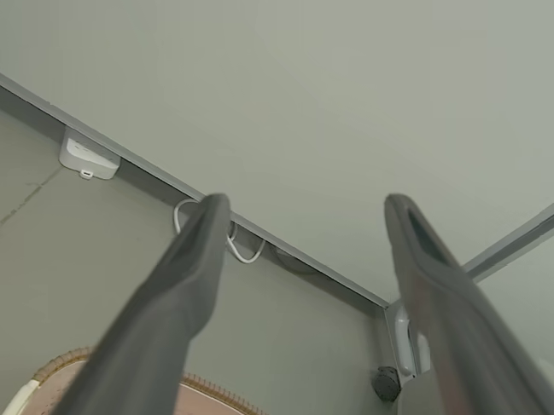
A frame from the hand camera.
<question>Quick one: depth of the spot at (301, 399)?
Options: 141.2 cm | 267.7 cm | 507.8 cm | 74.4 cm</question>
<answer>74.4 cm</answer>
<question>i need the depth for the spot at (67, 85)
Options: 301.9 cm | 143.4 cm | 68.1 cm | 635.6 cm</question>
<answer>68.1 cm</answer>
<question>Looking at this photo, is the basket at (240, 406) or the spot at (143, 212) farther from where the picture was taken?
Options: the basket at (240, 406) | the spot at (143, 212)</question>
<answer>the spot at (143, 212)</answer>
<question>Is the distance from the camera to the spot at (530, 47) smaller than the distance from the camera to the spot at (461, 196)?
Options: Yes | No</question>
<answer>Yes</answer>
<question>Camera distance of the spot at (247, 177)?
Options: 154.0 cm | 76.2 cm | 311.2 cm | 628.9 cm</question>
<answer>76.2 cm</answer>
